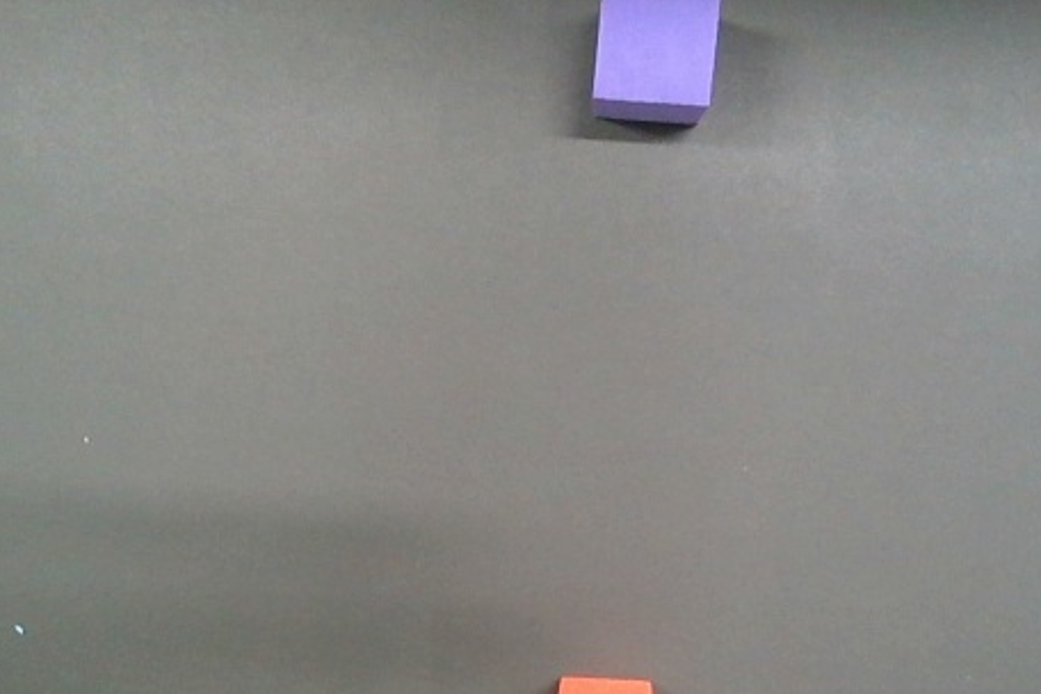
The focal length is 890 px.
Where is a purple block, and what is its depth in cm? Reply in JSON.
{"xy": [658, 23], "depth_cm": 44.5}
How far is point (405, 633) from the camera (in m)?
0.590
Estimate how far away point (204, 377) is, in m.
0.564
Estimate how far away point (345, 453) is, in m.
0.567
